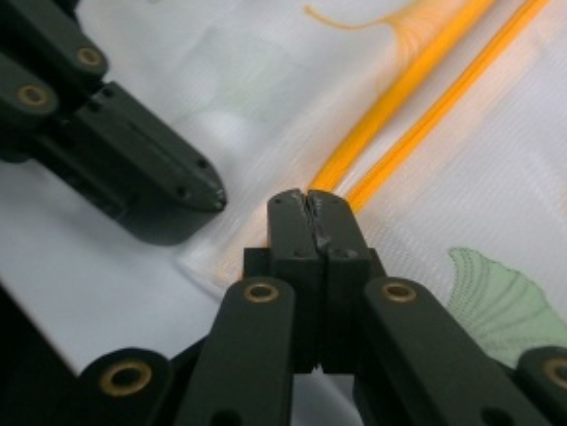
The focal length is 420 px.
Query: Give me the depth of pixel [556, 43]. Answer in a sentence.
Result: The camera's distance to pixel [556, 43] comes out to 13.4 centimeters.
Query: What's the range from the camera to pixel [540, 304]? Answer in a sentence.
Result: The distance from the camera to pixel [540, 304] is 10.1 centimeters.
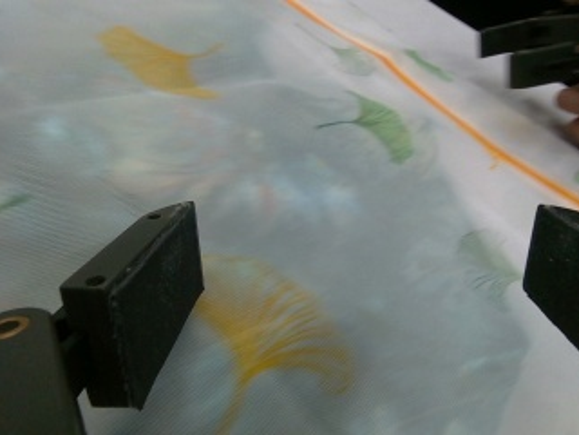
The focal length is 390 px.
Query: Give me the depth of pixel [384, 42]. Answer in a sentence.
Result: The camera's distance to pixel [384, 42] comes out to 31.6 centimeters.
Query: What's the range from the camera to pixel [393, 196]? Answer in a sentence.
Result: The distance from the camera to pixel [393, 196] is 20.5 centimeters.
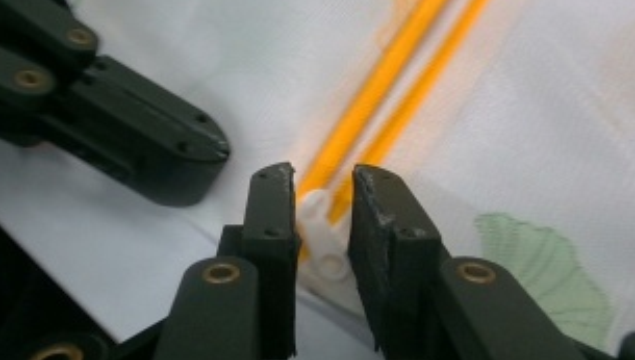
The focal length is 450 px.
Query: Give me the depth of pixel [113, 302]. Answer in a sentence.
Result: The camera's distance to pixel [113, 302] comes out to 11.9 centimeters.
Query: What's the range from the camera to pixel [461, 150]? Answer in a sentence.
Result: The distance from the camera to pixel [461, 150] is 11.6 centimeters.
